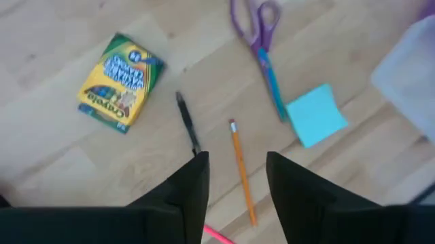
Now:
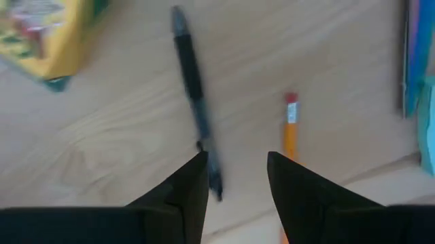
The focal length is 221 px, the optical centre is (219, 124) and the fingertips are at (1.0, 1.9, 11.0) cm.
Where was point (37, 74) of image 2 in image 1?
[125, 123]
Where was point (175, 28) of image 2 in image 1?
[177, 99]
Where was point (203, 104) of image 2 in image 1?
[193, 129]
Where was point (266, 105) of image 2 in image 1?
[221, 126]
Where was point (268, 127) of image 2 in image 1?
[224, 136]
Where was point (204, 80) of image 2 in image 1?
[192, 118]
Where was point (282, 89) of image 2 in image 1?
[226, 118]
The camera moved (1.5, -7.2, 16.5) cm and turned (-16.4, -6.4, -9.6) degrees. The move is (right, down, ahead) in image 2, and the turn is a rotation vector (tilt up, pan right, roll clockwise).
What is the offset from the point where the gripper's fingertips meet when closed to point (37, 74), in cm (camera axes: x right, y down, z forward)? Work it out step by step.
In image 1: (125, 123)
Lens distortion: small
With the camera's turn undone = (125, 123) rotated by (16.4, 6.4, 9.6) degrees = (156, 45)
Parallax in x = 156 - 37 = 119 px
Pixels from centre = 156 - 219 = -63 px
Depth = (focal length · move right - pixels from centre · move ahead) / parallax = (221 · 1.5 - (-63) · 16.5) / 119 = (331.5 - (-1039.5)) / 119 = 1371 / 119 = 11.5 cm
Right of the camera = (x - centre x) · depth / focal length = (37 - 219) · 11.5 / 221 = -9.5 cm
Down from the camera = (y - centre y) · depth / focal length = (74 - 124) · 11.5 / 221 = -2.6 cm
From the fingertips = (right, down, depth) - fingertips = (-9.5, -2.6, 11.5) - (1.0, 1.9, 11.0) = (-10.5, -4.5, 0.5) cm
Would closing now pinch that exact spot? no
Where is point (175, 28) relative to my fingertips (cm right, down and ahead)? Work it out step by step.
In image 1: (177, 99)
Lens distortion: small
With the camera's turn undone = (177, 99) rotated by (16.4, 6.4, 9.6) degrees = (210, 27)
Parallax in x = 210 - 175 = 35 px
Pixels from centre = 210 - 219 = -9 px
Depth = (focal length · move right - pixels from centre · move ahead) / parallax = (221 · 1.5 - (-9) · 16.5) / 35 = (331.5 - (-148.5)) / 35 = 480 / 35 = 13.7 cm
Right of the camera = (x - centre x) · depth / focal length = (175 - 219) · 13.7 / 221 = -2.7 cm
Down from the camera = (y - centre y) · depth / focal length = (28 - 124) · 13.7 / 221 = -6.0 cm
From the fingertips = (right, down, depth) - fingertips = (-2.7, -6.0, 13.7) - (1.0, 1.9, 11.0) = (-3.7, -7.9, 2.7) cm
Would closing now pinch that exact spot? no
